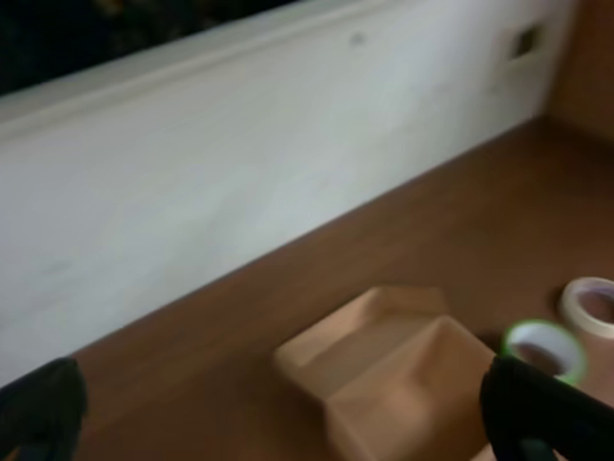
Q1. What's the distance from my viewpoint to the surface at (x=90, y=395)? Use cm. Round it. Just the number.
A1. 60

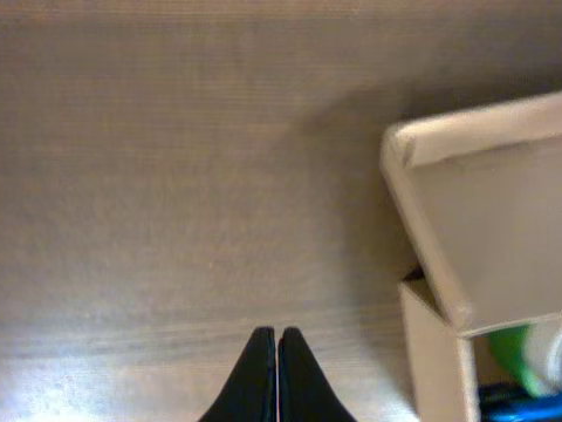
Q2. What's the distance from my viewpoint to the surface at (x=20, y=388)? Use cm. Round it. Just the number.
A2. 32

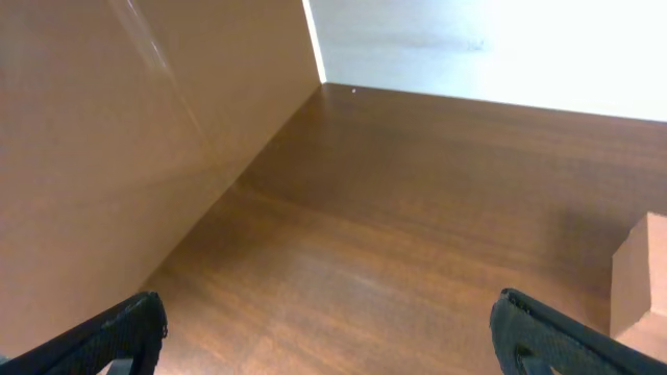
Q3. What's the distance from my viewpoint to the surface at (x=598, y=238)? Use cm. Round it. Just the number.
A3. 50

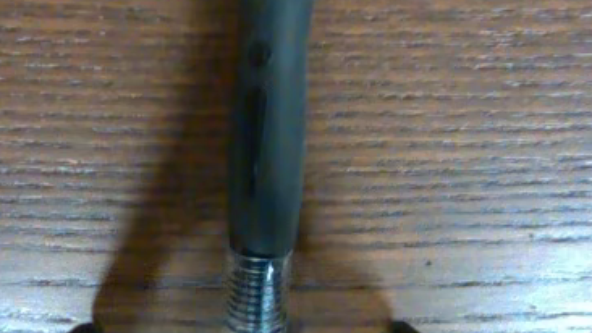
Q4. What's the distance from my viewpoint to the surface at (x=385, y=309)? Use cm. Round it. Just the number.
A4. 10

